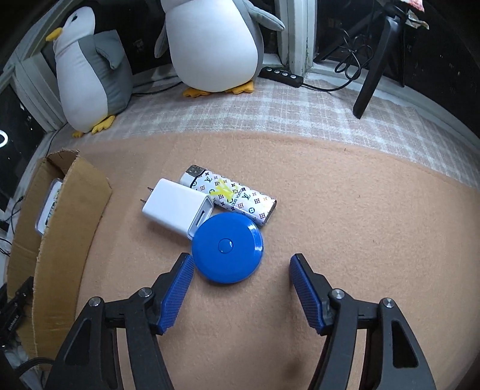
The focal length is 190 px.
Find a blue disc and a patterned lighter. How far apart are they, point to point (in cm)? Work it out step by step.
Blue disc: at (227, 244), depth ≈ 12.1 cm
Patterned lighter: at (229, 194), depth ≈ 14.2 cm
Offset in the image plane ≈ 3.5 cm
Depth offset = 14.2 - 12.1 = 2.1 cm
Total distance = sqrt(offset in the image plane^2 + depth offset^2) = sqrt(3.5^2 + 2.1^2) = 4.1 cm
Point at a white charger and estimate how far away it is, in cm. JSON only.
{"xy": [175, 206], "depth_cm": 12.9}
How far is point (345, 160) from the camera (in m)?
0.15
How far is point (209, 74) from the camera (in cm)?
18.4
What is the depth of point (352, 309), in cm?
6.2
